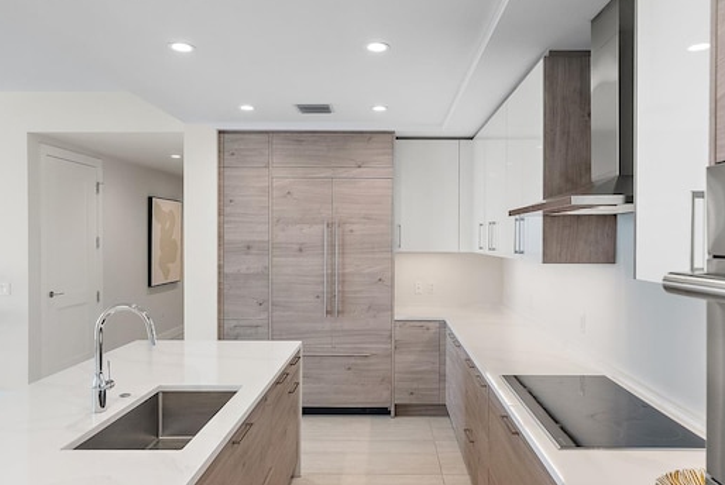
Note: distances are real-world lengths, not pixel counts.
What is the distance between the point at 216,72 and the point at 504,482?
2575mm

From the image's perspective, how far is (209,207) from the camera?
4.41 m

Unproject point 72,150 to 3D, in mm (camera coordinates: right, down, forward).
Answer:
(-2798, -893, 5177)

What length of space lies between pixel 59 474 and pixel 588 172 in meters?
2.29

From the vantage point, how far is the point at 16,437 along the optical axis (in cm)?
162

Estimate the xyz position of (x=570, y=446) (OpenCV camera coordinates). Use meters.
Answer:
(0.63, 0.62, 1.53)

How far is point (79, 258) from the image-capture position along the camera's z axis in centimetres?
535

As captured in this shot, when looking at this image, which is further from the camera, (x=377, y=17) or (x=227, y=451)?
(x=377, y=17)

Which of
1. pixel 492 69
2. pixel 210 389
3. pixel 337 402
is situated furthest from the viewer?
pixel 337 402

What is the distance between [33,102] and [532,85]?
13.6 ft

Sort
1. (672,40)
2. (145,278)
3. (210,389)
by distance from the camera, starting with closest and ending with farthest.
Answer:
1. (672,40)
2. (210,389)
3. (145,278)

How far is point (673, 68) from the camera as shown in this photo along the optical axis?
1.33 metres

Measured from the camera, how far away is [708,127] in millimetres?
1109

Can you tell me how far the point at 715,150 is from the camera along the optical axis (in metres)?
0.99

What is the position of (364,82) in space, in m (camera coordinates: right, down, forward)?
(0.02, -0.97, 3.15)

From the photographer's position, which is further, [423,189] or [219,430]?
[423,189]

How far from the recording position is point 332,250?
4.40 meters

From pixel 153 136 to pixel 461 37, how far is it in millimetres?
3176

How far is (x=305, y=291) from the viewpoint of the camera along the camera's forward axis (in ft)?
14.5

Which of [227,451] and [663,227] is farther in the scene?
[227,451]

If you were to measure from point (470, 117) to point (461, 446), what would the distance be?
2.33 m

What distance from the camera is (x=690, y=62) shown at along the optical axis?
125 centimetres

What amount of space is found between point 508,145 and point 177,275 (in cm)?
591
